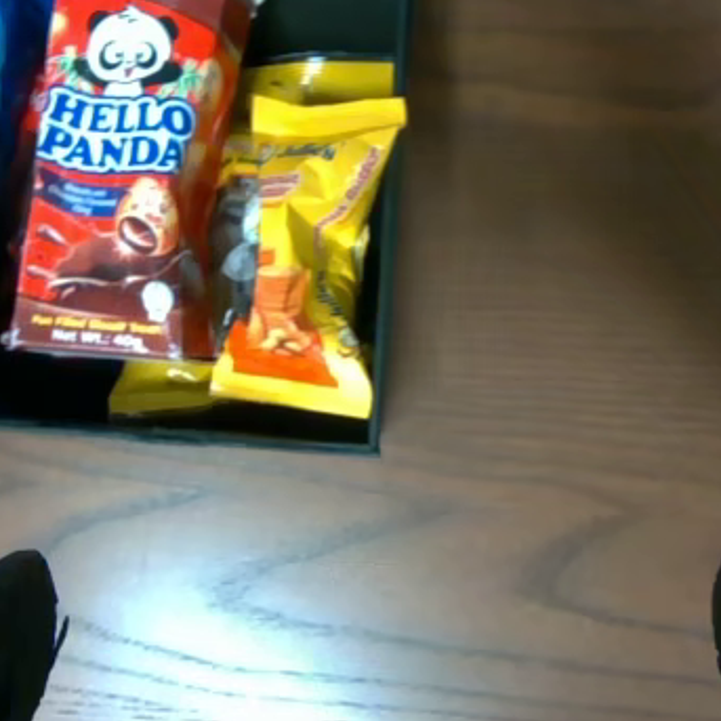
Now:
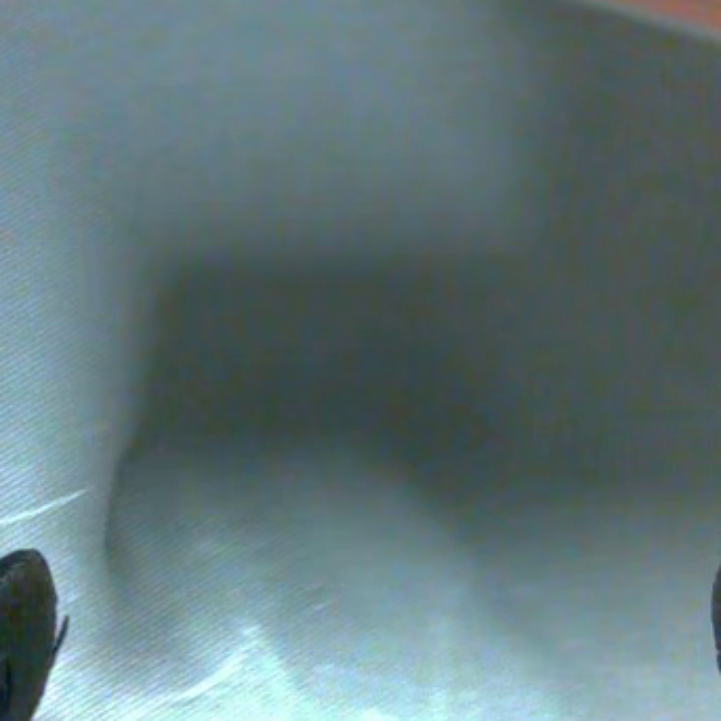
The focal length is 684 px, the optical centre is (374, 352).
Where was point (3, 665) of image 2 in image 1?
on the gripper
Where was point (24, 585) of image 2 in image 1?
on the gripper
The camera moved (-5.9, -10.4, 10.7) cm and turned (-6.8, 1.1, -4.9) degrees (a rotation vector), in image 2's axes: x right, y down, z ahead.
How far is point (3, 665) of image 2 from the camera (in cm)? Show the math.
In image 1: it moves with the camera, so can't triangulate
Depth ≈ 8.5 cm
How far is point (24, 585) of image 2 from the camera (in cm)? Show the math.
In image 1: it moves with the camera, so can't triangulate
Depth ≈ 8.9 cm
